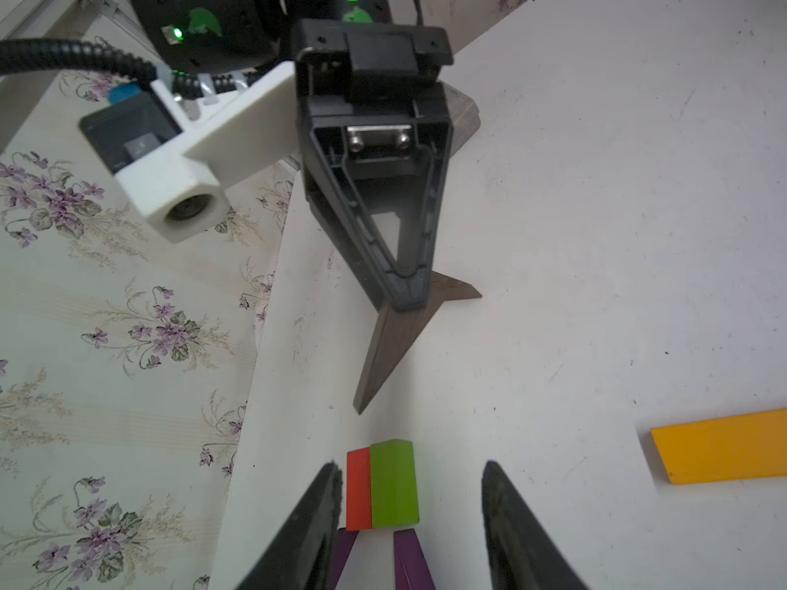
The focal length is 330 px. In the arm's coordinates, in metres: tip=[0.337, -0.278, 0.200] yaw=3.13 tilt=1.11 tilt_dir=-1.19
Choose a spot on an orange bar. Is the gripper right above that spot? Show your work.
Orange bar: pixel (756, 445)
Spot straight below the gripper: (582, 482)
Error right in the picture: about 0.094 m
Error up in the picture: about 0.015 m
Picture right, in the arm's axes = (cos(yaw), sin(yaw)) = (cos(3.13), sin(3.13)) = (-1.000, 0.012)
Picture up, in the arm's axes = (-sin(yaw), cos(yaw)) = (-0.012, -1.000)
Move = error right * picture right + error up * picture up = 0.094 * (-1.000, 0.012) + 0.015 * (-0.012, -1.000) = (-0.094, -0.014) m
New position = tip + move = (0.337, -0.278) + (-0.094, -0.014) = (0.243, -0.292) m
Distance to move = sqrt((-0.094)^2 + (-0.014)^2) = 0.095 m
Lined up (within 0.02 m)? 0.095 >= 0.02, so no
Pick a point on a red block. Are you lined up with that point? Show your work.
Red block: pixel (359, 457)
Spot straight below the gripper: (582, 482)
Error right in the picture: about -0.178 m
Error up in the picture: about 0.019 m
Picture right, in the arm's axes = (cos(yaw), sin(yaw)) = (cos(3.13), sin(3.13)) = (-1.000, 0.012)
Picture up, in the arm's axes = (-sin(yaw), cos(yaw)) = (-0.012, -1.000)
Move = error right * picture right + error up * picture up = -0.178 * (-1.000, 0.012) + 0.019 * (-0.012, -1.000) = (0.178, -0.021) m
New position = tip + move = (0.337, -0.278) + (0.178, -0.021) = (0.515, -0.299) m
Distance to move = sqrt(0.178^2 + (-0.021)^2) = 0.179 m
Lined up (within 0.02 m)? 0.179 >= 0.02, so no
